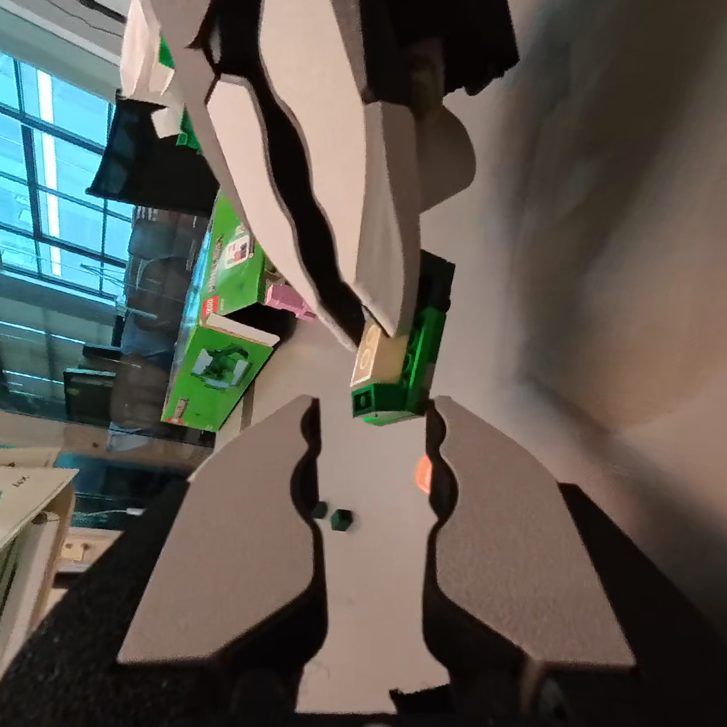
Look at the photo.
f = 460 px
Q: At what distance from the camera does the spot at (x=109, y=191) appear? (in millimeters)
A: 1334 mm
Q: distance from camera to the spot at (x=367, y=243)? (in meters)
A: 0.12 m
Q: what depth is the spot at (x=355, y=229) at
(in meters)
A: 0.12 m
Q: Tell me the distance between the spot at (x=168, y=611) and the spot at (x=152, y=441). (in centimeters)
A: 405 cm
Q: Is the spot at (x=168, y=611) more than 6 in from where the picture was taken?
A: Nope
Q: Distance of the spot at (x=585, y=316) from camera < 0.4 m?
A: Yep
